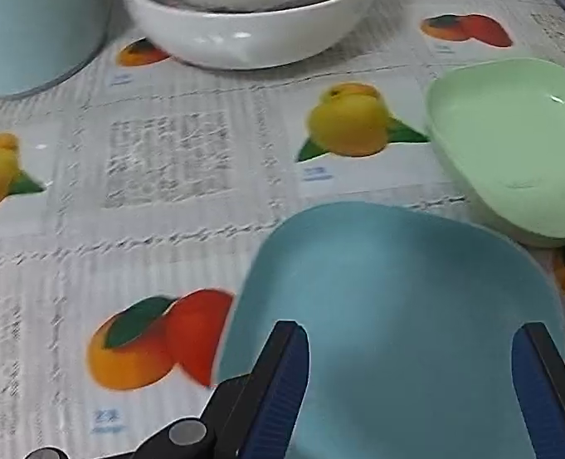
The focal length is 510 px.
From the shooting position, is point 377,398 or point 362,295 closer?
point 377,398

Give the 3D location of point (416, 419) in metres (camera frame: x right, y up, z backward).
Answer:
(0.054, -0.083, -0.205)

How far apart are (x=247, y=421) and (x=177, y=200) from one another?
210 mm

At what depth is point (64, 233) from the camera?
0.271 m

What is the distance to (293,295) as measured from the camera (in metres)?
0.236

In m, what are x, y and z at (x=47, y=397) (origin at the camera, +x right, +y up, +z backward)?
(-0.117, -0.079, -0.219)

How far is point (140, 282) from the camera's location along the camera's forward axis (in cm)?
25.5

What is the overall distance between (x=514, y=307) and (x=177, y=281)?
166mm

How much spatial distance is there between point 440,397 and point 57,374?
0.591 ft

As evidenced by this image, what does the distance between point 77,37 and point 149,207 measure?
16.9cm

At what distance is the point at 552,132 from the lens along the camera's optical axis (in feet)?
1.030

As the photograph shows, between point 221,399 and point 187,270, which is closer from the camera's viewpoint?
point 221,399

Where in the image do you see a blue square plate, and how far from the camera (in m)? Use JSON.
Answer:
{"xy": [393, 341], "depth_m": 0.225}

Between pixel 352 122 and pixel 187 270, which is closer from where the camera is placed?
pixel 187 270

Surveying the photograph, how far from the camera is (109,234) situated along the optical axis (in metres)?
0.271

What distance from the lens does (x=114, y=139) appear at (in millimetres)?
313

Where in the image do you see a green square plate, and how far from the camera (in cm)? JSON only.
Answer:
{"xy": [539, 144], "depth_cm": 30.7}

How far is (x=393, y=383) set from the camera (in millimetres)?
215

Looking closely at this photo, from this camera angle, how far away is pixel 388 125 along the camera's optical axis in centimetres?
31.4
